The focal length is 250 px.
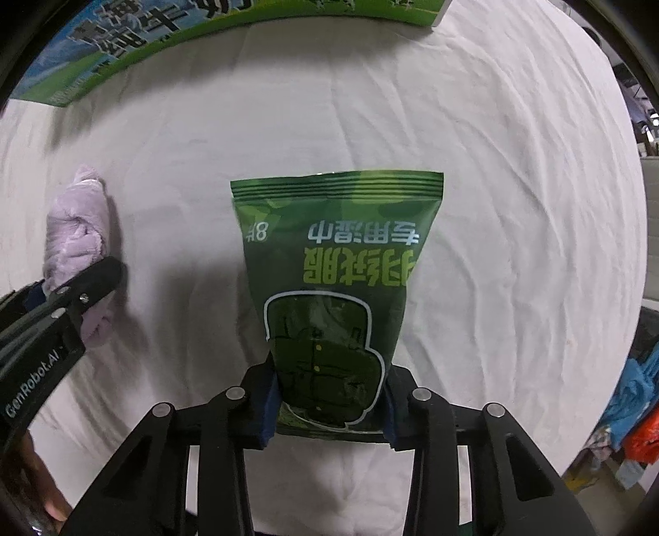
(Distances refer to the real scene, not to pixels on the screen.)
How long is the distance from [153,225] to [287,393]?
0.108 m

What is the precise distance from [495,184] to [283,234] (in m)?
0.121

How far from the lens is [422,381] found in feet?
0.374

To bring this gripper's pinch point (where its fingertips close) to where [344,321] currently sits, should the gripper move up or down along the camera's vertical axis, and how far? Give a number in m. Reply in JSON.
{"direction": "up", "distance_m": 0.024}

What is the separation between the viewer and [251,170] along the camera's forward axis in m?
0.109

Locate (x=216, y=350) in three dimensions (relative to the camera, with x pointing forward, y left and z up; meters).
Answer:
(0.110, 0.057, -0.037)

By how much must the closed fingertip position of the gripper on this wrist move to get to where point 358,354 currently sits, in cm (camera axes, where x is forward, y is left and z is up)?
(-5.7, -0.7, 1.3)

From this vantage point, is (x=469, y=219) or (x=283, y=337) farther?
(x=469, y=219)

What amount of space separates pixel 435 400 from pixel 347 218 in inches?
2.41

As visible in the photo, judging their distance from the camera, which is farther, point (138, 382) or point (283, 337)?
point (138, 382)

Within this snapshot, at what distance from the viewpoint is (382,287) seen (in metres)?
0.067

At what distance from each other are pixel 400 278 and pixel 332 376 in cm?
3.7

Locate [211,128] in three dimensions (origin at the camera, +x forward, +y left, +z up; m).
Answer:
(0.108, 0.066, 0.080)

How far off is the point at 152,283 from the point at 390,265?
0.388ft

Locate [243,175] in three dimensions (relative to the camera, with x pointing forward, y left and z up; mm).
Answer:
(109, 43, 48)

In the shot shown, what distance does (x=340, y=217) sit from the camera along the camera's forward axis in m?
0.070

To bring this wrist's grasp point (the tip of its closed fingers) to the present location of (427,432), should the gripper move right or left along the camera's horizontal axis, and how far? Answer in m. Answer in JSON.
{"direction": "right", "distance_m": 0.024}

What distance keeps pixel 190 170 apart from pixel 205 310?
0.073 meters

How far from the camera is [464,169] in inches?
4.49

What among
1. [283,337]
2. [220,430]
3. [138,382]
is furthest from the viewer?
[138,382]

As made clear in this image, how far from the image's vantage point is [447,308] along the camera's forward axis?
0.111m

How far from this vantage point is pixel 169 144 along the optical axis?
0.355 ft

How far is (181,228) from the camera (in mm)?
109

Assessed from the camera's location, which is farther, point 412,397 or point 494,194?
point 494,194

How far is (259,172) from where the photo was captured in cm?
10.9

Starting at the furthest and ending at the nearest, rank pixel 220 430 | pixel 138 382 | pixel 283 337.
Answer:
pixel 138 382, pixel 283 337, pixel 220 430

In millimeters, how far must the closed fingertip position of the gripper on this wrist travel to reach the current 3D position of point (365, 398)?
54
